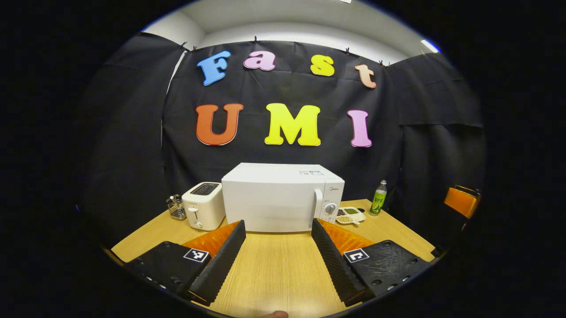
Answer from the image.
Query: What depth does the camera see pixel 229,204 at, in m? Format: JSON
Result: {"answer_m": 0.42}
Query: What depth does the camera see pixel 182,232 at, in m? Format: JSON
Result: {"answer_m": 0.37}
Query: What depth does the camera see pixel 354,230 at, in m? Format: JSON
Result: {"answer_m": 0.44}
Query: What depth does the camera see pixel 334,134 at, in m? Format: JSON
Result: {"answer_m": 0.77}
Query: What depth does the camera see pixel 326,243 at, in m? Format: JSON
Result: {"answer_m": 0.09}
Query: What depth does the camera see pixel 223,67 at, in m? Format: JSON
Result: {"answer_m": 0.67}
